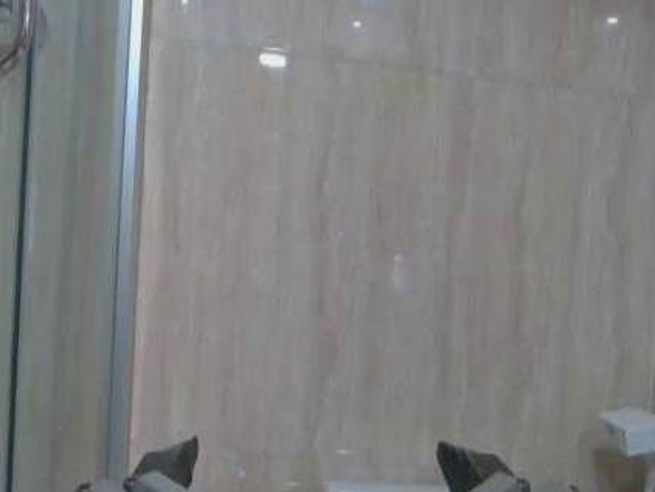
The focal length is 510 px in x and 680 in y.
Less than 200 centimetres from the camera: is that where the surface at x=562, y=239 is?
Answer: Yes.
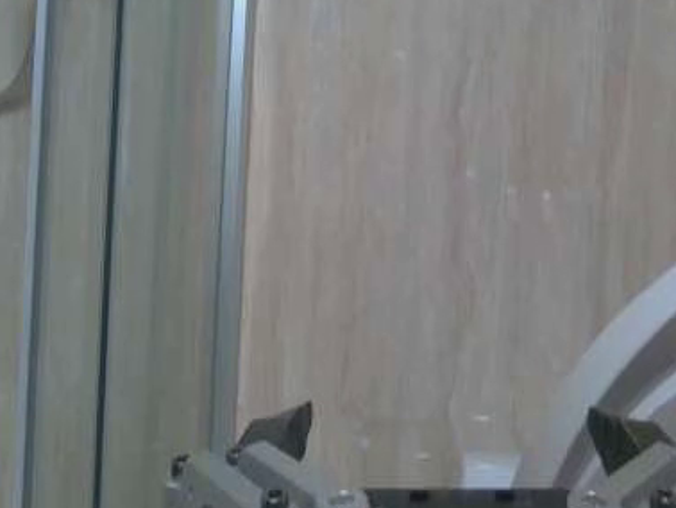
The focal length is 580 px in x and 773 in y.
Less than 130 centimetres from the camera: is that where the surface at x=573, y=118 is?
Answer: Yes.
